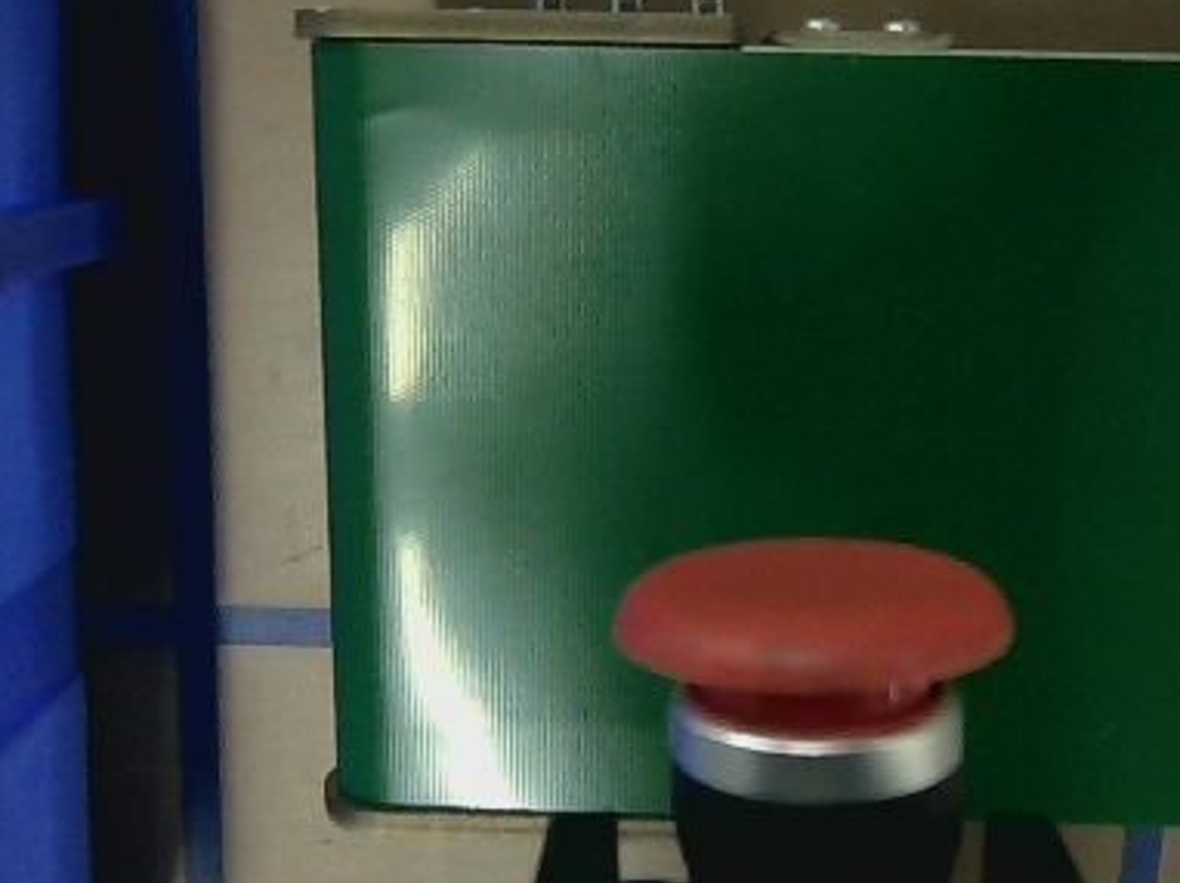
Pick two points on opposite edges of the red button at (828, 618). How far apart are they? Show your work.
Physical span ≈ 4.1 cm
Edge pixels: (623, 606), (1011, 629)
Apparent span = √((1011 − 623)² + (629 − 606)²) = 389 px
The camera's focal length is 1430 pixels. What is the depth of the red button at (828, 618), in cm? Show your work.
Distance from the camera = focal length × physical span / apparent span = 1430 × 4.1 / 389 = 15.1 cm
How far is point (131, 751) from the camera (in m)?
0.36
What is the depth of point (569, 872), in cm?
14.2
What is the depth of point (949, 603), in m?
0.15
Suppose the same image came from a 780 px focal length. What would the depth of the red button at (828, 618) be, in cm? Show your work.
Distance from the camera = focal length × physical span / apparent span = 780 × 4.1 / 389 = 8.2 cm
